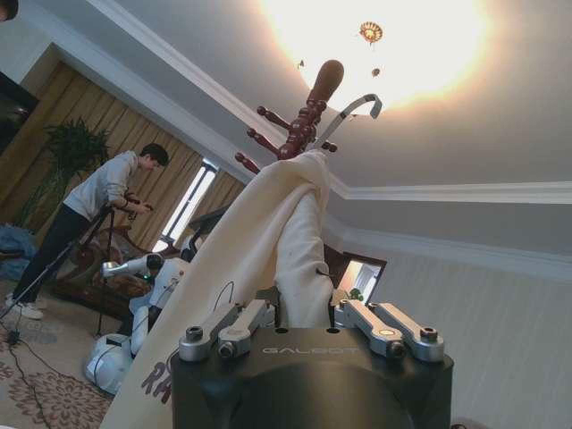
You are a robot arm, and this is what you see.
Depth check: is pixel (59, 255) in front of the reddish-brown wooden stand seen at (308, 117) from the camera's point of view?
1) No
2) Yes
1) No
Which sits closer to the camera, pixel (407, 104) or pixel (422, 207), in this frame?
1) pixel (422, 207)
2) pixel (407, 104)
2) pixel (407, 104)
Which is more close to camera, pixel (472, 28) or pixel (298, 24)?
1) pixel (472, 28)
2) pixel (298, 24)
1) pixel (472, 28)
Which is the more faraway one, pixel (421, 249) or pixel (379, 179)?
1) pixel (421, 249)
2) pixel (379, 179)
1) pixel (421, 249)
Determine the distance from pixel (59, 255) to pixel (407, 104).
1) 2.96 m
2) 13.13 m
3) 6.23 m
1) 2.96 m
